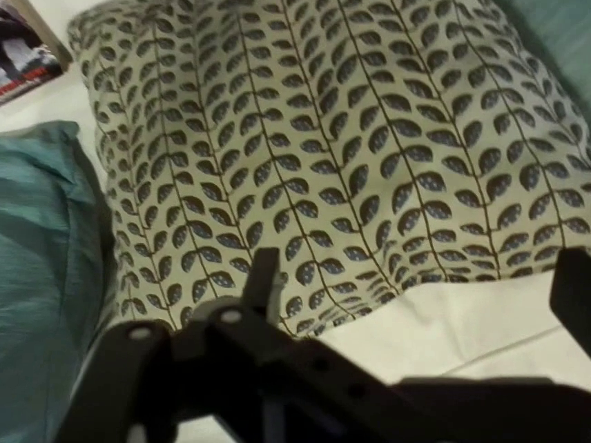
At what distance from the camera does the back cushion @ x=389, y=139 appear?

343 millimetres

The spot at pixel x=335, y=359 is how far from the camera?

93 millimetres

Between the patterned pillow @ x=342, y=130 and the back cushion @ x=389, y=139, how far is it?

35 millimetres

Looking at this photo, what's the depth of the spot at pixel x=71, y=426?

85 millimetres

